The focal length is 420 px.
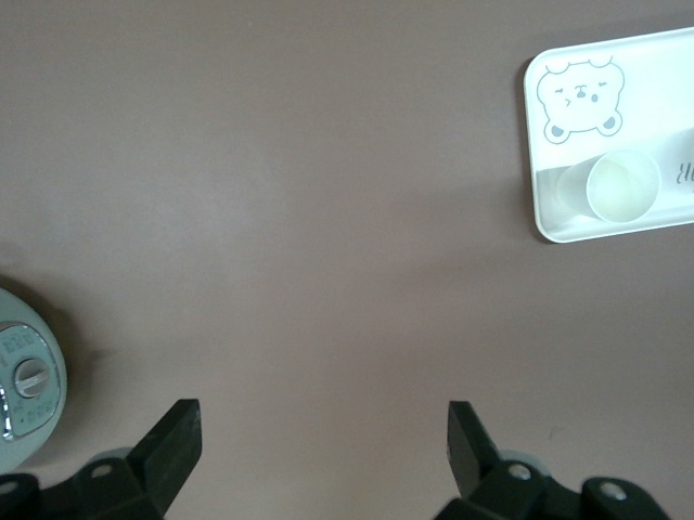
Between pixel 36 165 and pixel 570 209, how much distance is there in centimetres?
63.3

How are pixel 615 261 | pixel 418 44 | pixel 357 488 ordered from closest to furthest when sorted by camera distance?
pixel 418 44 → pixel 615 261 → pixel 357 488

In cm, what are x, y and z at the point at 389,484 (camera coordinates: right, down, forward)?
(5.3, 29.5, 55.9)

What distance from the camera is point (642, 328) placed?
0.533m

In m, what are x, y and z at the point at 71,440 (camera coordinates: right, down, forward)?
(-0.362, 0.228, 0.540)

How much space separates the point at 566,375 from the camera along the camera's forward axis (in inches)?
21.27

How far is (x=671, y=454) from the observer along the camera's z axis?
56.1 centimetres

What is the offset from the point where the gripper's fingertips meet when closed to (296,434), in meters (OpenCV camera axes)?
(-0.060, 0.160, 0.381)

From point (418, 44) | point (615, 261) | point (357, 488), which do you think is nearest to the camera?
point (418, 44)

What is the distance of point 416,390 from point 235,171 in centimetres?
35.2

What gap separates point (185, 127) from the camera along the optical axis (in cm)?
48.4

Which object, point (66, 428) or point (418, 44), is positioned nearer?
point (418, 44)

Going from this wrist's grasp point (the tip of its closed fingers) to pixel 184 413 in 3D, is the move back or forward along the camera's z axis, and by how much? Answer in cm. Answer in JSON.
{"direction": "back", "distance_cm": 2.5}

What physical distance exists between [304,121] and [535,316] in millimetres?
370

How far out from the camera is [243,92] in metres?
0.479

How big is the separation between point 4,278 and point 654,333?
32.02 inches

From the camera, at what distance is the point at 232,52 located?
47.3 cm

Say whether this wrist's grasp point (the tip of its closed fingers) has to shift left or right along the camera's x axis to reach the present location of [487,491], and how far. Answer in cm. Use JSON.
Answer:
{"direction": "right", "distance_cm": 4.3}

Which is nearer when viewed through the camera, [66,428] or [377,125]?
[377,125]

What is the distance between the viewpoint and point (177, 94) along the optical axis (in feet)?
1.569

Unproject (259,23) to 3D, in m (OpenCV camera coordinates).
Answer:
(-0.102, -0.271, 0.469)

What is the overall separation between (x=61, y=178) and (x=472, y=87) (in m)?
0.492

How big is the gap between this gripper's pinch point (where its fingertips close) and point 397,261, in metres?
0.361

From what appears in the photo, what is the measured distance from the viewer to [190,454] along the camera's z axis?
14.4 cm

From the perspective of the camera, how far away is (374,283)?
0.517 meters

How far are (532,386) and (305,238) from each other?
348 millimetres
